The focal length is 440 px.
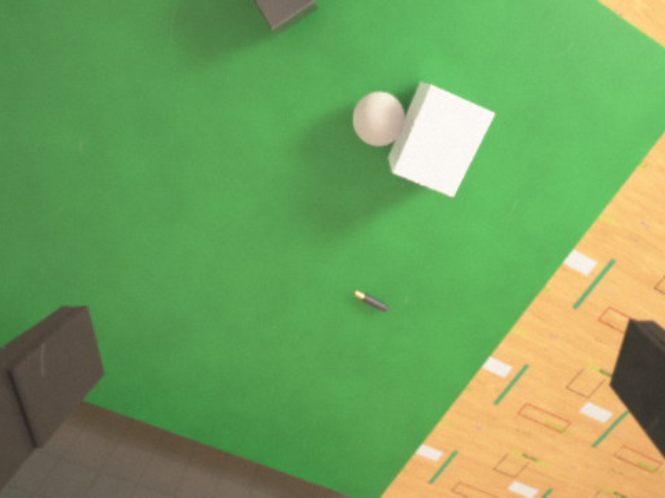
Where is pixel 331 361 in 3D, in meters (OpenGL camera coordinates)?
(0.000, -0.124, -0.486)

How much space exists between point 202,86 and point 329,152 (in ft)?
0.388

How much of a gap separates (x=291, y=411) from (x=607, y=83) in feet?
1.514

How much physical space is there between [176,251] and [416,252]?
23.4 centimetres

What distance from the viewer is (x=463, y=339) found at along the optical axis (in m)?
0.466

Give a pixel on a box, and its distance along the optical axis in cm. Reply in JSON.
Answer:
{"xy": [438, 139], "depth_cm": 32.6}

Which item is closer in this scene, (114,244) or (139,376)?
(114,244)

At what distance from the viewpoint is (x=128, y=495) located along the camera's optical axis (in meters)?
0.536

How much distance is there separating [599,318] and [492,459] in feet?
1.904

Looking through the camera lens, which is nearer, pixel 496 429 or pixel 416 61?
pixel 416 61

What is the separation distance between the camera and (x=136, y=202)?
0.427 meters

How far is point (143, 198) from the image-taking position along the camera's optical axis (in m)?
0.425

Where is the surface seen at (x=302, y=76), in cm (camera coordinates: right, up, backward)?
(-2.4, 14.5, -37.3)

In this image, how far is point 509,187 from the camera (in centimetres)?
39.8

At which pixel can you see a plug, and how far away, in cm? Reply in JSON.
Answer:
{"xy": [371, 300], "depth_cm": 44.4}

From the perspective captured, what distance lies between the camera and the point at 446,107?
31.7 cm

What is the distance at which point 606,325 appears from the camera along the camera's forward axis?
1169 millimetres

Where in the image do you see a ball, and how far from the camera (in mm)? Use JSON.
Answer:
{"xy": [378, 118], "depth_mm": 341}

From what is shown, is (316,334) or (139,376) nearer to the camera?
(316,334)

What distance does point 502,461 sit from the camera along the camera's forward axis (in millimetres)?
1386
